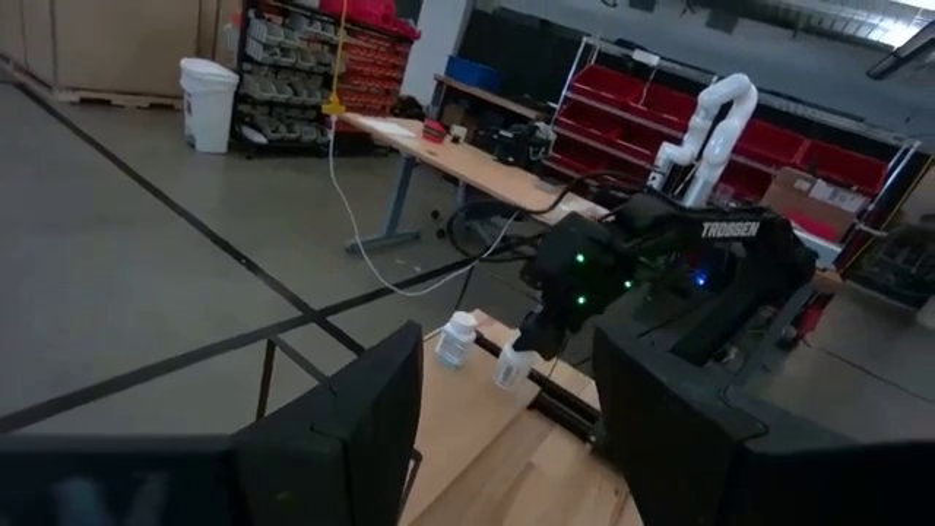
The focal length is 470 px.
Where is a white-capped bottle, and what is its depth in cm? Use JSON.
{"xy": [459, 330], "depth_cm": 74.1}
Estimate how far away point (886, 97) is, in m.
4.106
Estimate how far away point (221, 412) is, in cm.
162.4
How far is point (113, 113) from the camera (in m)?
3.816
